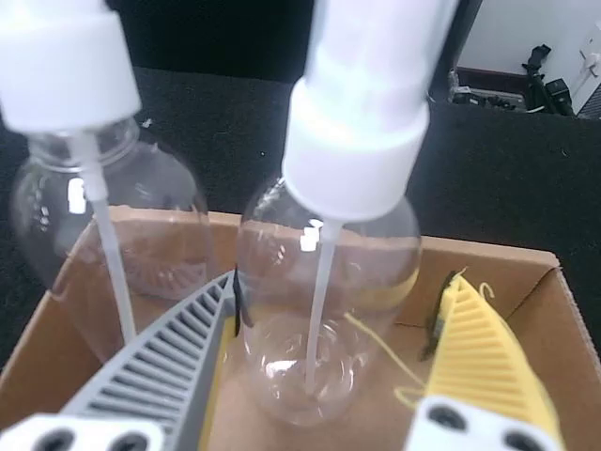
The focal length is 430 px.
Query: From where this photo was taken, how far away is pixel (153, 93) (millimetres)?
Result: Roughly 289mm from the viewpoint.
Query: Range to pixel (400, 400) (millimetres)?
Result: I'd say 159mm.
Query: From where this photo was taken, how far away is pixel (402, 417) (millimetres)?
Result: The camera is 156mm from pixel (402, 417).
Query: Give the depth of pixel (79, 256) relative to the camera. (Unit: millimetres)
Result: Roughly 86mm.
Query: Work out how far pixel (191, 91) is from the camera's viewpoint. (Unit: millimetres)
Result: The depth is 292mm.
Query: Which has the larger depth value, pixel (491, 183) or pixel (502, 270)?
Result: Probably pixel (491, 183).
Query: Judging from the image, how far is pixel (400, 400) from pixel (491, 183) (millimetres)?
Result: Approximately 143mm.
Query: How far do you reckon pixel (79, 256) is from pixel (153, 93) (millimetres)?
Result: 228mm or so.
